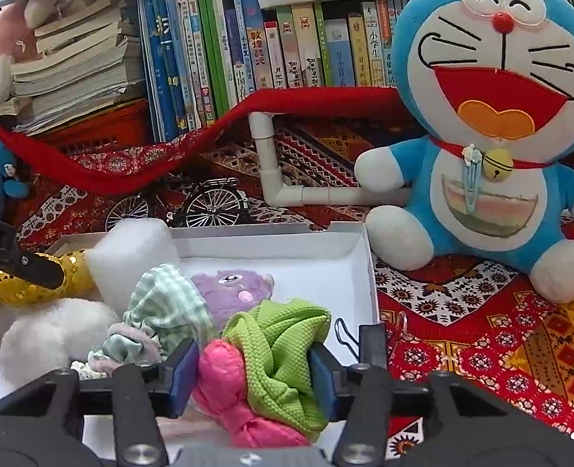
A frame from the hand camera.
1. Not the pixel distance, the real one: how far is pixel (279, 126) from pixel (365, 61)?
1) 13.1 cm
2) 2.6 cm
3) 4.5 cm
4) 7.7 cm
1
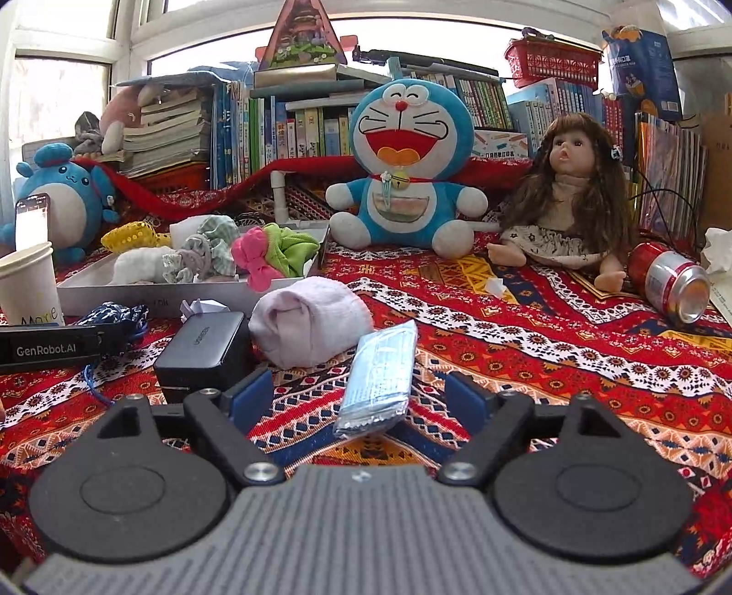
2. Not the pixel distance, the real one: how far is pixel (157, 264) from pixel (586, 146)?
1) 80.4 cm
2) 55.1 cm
2
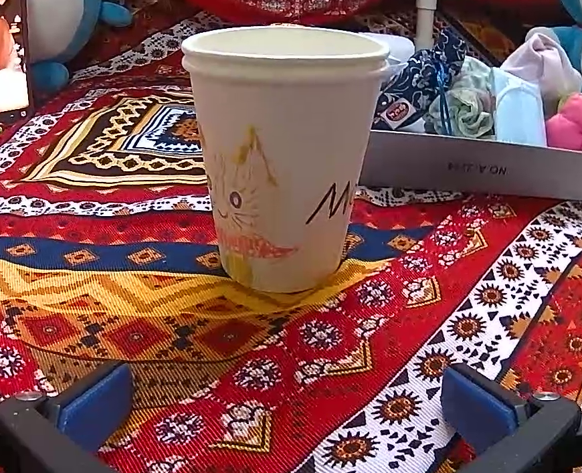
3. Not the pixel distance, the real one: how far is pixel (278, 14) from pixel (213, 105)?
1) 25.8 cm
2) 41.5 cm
2
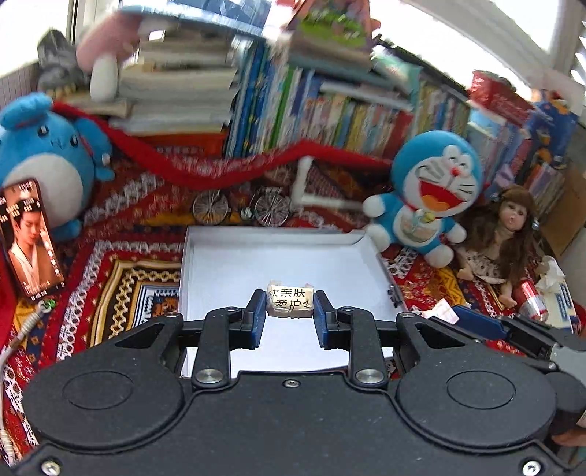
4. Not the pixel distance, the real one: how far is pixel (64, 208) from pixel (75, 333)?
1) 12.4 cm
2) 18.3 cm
2
